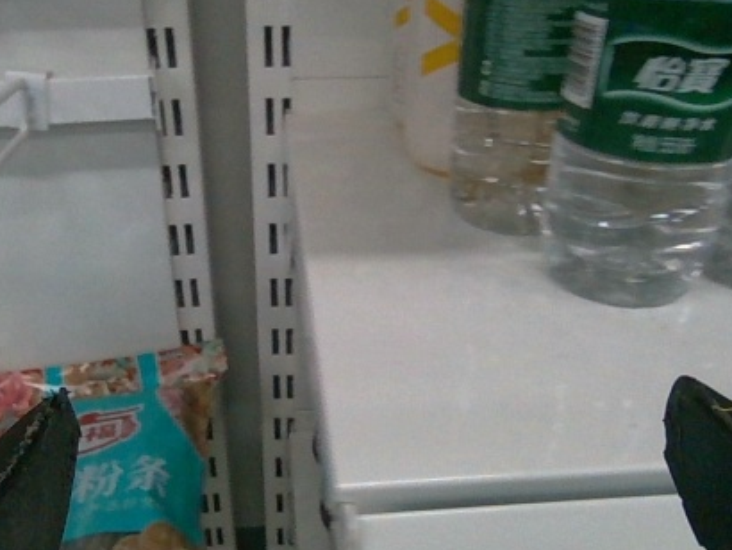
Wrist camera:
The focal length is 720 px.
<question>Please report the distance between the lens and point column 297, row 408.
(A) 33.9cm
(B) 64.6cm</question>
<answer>B</answer>
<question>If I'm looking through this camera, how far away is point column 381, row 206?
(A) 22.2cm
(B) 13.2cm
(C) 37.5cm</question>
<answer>C</answer>
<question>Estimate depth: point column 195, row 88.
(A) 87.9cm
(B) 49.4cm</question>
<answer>B</answer>
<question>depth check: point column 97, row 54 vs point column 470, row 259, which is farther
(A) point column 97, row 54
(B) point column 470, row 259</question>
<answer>A</answer>
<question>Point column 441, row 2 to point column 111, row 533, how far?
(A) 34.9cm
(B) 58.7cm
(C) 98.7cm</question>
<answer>A</answer>
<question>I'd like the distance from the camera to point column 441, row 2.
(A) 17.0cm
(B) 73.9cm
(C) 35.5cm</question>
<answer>C</answer>
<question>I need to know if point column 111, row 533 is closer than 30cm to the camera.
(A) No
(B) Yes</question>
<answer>A</answer>
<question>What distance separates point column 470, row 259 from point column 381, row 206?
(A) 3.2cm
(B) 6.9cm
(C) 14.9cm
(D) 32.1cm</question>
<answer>B</answer>
